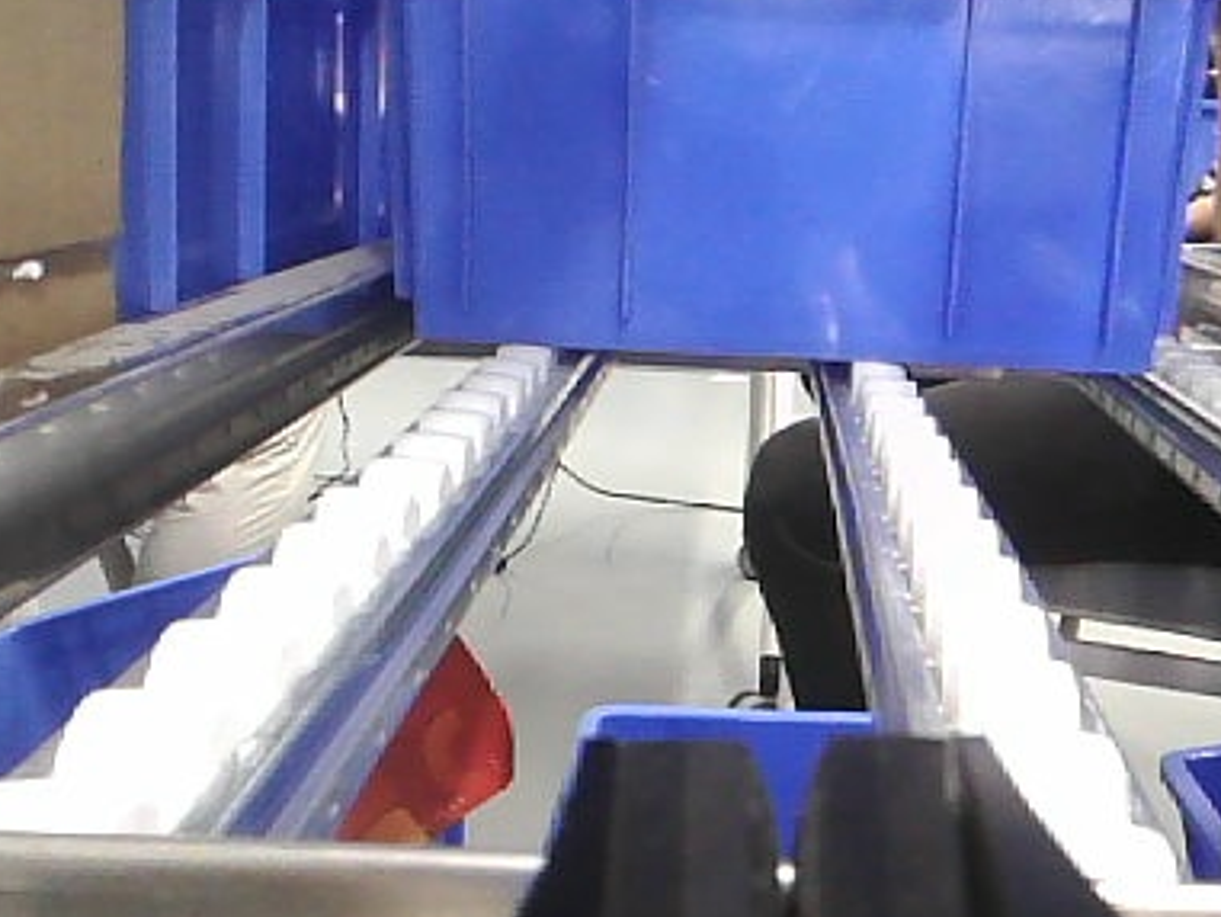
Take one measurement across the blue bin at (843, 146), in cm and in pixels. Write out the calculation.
Real size ≈ 32.5 cm
Edges: (403, 122), (1181, 165)
Size in pixels = sqrt((1181 - 403)^2 + (165 - 122)^2) = 779 px
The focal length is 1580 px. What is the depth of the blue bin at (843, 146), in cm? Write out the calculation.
Distance = focal length * real size / size in pixels = 1580 * 32.5 / 779 = 65.9 cm
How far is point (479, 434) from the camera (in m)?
0.525
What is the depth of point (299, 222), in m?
0.785
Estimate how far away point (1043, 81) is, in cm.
64.7
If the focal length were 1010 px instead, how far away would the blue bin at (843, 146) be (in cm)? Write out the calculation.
Distance = focal length * real size / size in pixels = 1010 * 32.5 / 779 = 42.1 cm
